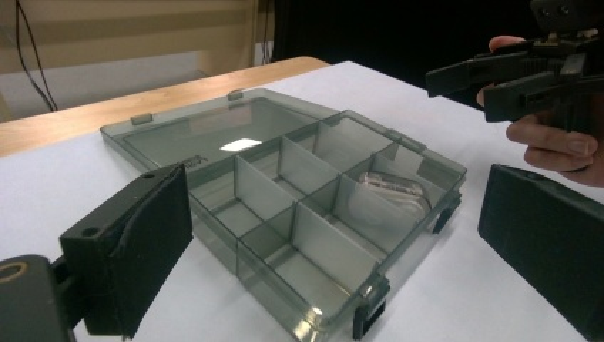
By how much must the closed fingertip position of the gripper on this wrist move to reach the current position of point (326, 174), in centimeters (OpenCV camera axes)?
(0.9, -0.3, 12.4)

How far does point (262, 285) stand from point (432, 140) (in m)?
0.295

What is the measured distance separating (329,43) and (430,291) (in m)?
1.163

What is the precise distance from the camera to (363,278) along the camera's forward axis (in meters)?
0.179

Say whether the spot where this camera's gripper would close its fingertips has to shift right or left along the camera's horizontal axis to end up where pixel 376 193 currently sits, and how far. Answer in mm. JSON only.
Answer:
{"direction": "right", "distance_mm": 45}

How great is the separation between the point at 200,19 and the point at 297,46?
1.605ft

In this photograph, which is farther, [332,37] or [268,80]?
[332,37]

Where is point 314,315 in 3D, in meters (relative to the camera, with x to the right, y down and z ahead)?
(0.006, 0.066, 0.140)

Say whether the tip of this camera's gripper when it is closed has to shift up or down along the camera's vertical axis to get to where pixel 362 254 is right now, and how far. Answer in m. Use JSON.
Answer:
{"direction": "down", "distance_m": 0.041}

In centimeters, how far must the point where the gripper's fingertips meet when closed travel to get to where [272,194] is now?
10.3

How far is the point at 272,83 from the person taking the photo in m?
0.454

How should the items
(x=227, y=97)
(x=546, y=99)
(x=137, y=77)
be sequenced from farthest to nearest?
(x=137, y=77), (x=227, y=97), (x=546, y=99)

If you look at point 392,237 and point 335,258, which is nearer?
point 335,258

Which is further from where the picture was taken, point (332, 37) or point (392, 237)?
point (332, 37)

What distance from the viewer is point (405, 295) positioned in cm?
20.0

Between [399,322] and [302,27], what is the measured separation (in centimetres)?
131.5

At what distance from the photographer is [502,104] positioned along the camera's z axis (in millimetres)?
192

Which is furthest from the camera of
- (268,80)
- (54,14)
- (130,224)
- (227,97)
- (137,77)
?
(137,77)

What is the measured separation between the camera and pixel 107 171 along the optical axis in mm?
254

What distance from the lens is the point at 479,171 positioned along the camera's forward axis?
33.4cm

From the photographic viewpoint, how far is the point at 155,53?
138.9 cm

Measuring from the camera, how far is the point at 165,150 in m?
0.287

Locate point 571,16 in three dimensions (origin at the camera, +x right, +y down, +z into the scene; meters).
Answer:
(0.198, -0.112, 0.224)

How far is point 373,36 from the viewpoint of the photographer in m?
1.044

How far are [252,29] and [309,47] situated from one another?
1.679 feet

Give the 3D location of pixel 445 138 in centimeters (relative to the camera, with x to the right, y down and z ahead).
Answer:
(18.1, -3.9, 38.5)

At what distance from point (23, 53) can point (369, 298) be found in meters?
1.451
